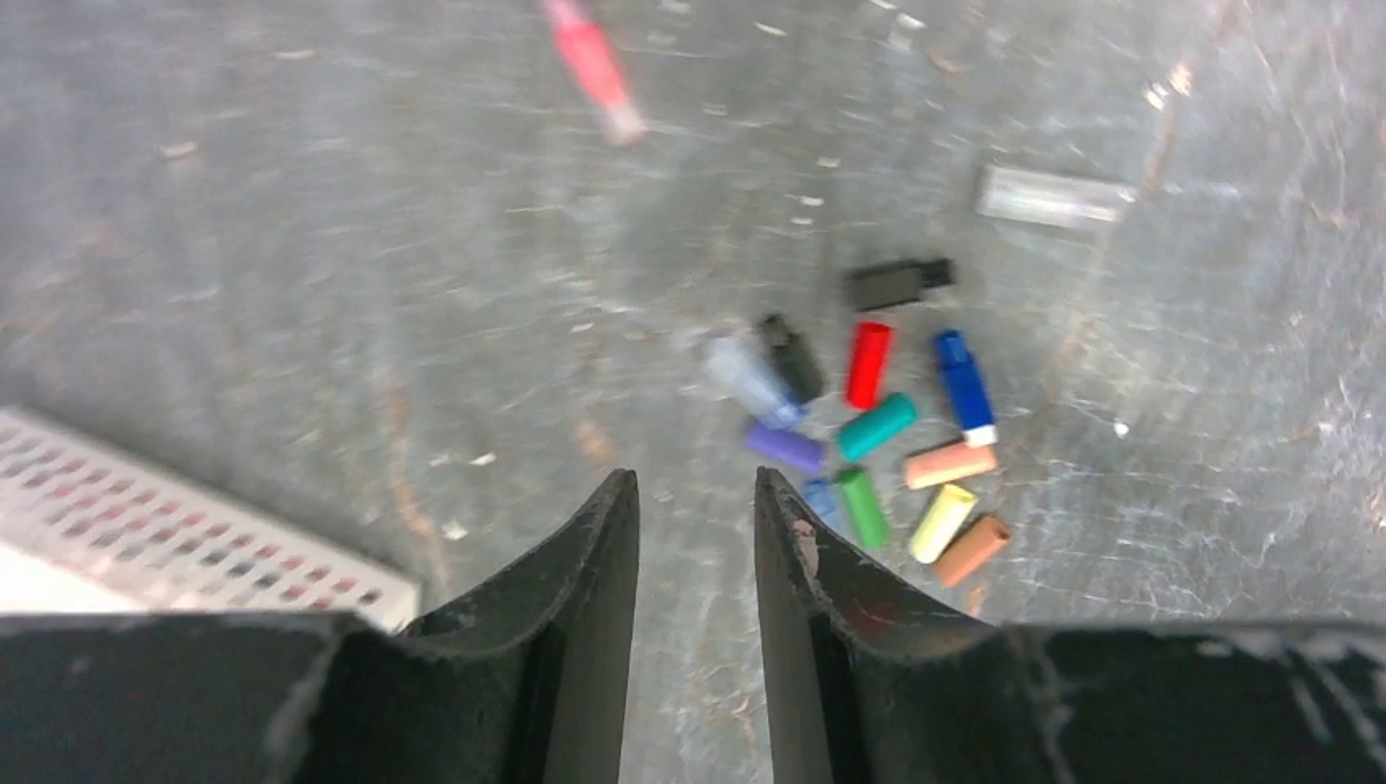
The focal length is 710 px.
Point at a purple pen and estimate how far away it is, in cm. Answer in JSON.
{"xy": [782, 445], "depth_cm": 26.8}
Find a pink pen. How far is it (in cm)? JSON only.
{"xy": [579, 40], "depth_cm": 23.7}
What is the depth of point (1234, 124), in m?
0.20
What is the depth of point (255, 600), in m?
0.32
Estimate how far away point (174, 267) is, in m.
0.33
